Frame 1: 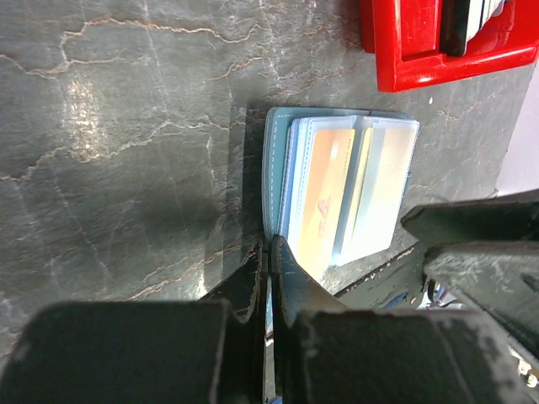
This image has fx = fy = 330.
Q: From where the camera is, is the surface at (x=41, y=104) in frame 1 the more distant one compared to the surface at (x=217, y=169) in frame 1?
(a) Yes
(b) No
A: b
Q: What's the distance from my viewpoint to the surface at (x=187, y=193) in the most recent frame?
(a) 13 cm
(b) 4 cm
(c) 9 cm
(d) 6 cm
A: a
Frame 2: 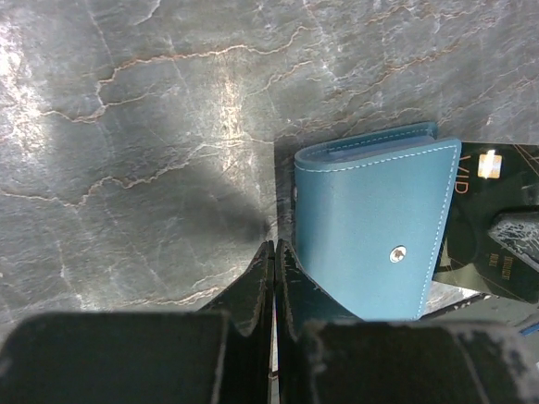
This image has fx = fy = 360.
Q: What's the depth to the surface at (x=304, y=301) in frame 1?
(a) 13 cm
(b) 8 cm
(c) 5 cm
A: b
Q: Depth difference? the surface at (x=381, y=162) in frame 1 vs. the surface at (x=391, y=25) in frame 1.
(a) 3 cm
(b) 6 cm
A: b
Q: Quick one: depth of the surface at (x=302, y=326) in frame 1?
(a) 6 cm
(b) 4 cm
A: b
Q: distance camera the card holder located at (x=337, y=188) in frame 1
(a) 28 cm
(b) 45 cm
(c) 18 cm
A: c
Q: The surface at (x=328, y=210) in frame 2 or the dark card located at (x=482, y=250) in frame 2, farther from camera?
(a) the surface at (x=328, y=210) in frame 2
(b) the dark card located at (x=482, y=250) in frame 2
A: b
